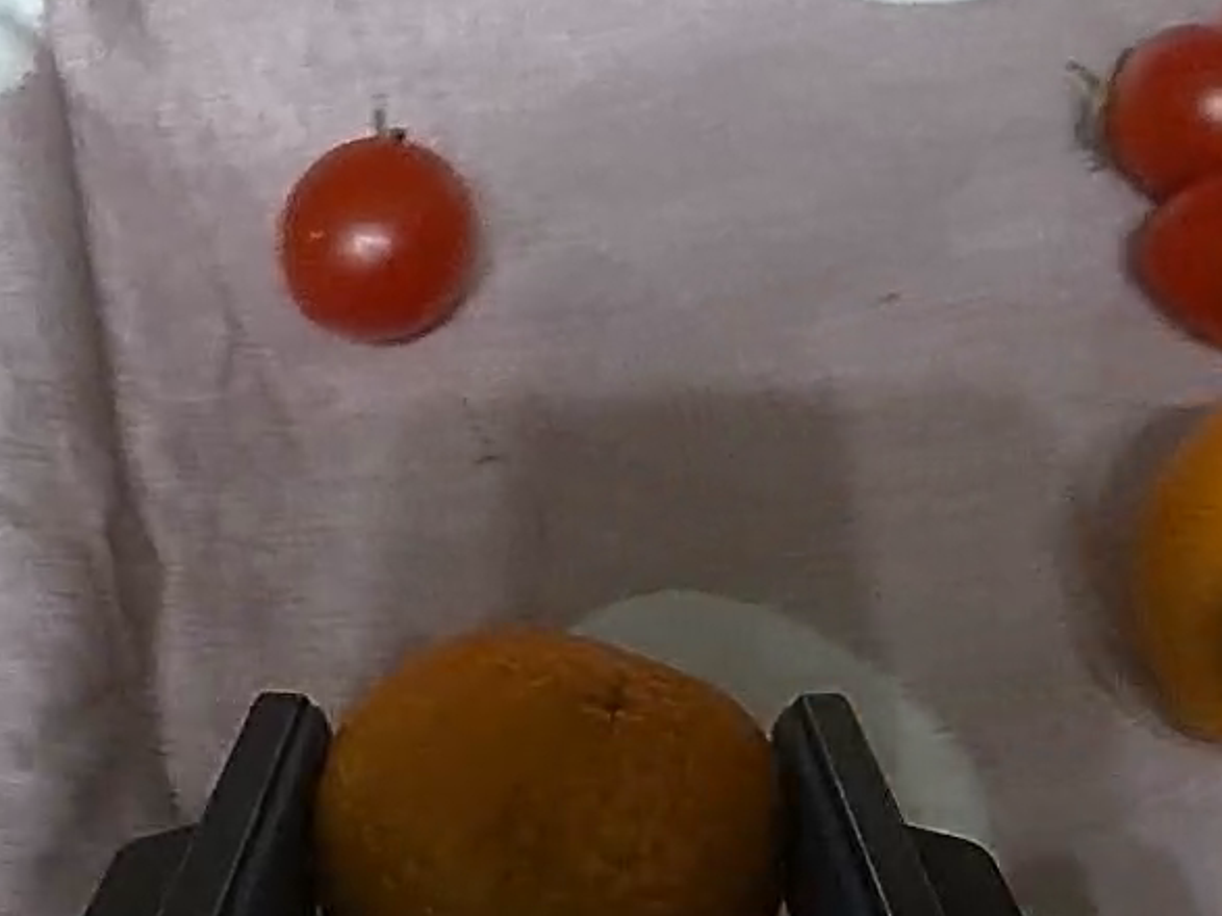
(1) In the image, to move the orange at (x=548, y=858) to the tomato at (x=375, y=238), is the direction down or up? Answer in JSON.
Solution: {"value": "up"}
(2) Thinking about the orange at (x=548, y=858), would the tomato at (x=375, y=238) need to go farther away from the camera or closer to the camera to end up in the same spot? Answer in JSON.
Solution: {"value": "closer"}
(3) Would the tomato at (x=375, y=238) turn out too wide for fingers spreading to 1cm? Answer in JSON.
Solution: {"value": true}
